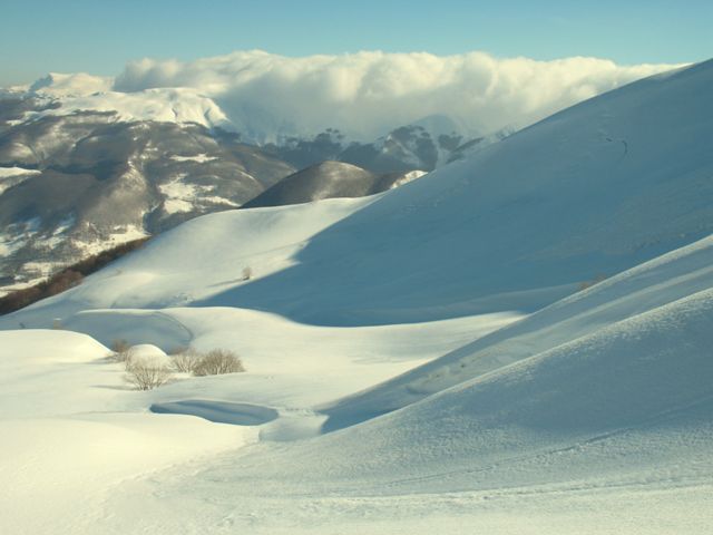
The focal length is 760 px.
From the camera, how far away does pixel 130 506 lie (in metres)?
8.83

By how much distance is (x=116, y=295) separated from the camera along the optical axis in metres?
46.0

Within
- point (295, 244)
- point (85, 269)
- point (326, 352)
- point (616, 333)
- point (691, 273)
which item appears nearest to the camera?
point (616, 333)

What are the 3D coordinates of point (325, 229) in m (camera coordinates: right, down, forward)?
(-2.11, -2.65, 52.41)

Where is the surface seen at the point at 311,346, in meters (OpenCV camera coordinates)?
(-1.71, 2.98, 28.86)

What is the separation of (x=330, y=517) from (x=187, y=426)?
23.7 ft

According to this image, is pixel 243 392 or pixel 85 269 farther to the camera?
pixel 85 269

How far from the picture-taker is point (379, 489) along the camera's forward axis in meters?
8.69

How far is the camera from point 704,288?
472 inches

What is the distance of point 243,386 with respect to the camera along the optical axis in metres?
18.4

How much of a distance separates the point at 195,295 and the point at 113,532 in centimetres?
3591

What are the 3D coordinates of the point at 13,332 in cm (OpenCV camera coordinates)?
(-1417, 270, 3145)

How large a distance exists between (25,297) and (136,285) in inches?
555

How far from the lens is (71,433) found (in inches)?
453

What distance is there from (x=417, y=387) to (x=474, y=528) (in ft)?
25.0

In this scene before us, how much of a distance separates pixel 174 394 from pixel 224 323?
50.0 feet

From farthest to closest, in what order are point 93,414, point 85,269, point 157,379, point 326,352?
point 85,269 > point 326,352 > point 157,379 > point 93,414

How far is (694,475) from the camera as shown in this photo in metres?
6.84

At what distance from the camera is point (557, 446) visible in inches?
339

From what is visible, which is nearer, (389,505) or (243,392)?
(389,505)

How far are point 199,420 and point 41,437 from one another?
4.54 m

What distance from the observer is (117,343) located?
30578 mm

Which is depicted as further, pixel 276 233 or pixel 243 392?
pixel 276 233
